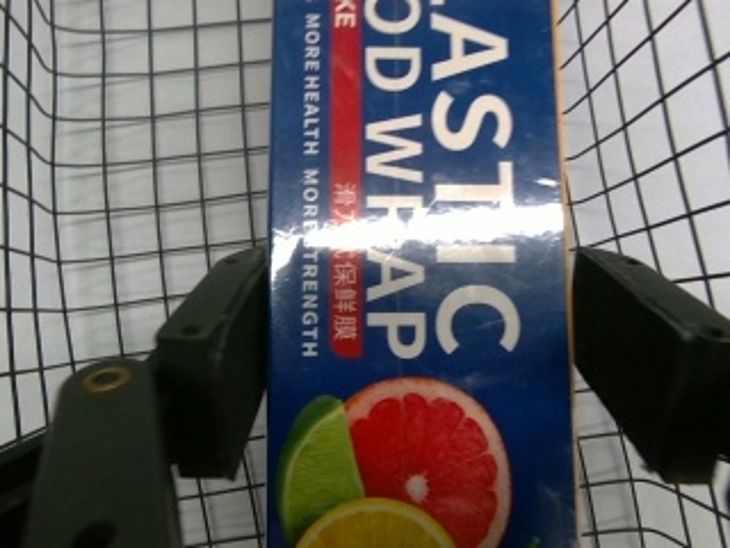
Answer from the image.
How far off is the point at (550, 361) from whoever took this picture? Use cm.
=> 7.7 centimetres
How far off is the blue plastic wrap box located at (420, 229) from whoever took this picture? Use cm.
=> 7.9 centimetres
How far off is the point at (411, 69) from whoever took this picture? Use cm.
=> 8.1 centimetres
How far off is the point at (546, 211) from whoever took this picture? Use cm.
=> 8.0 centimetres
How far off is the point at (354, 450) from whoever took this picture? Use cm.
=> 7.5 centimetres
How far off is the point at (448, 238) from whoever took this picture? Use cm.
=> 7.9 centimetres
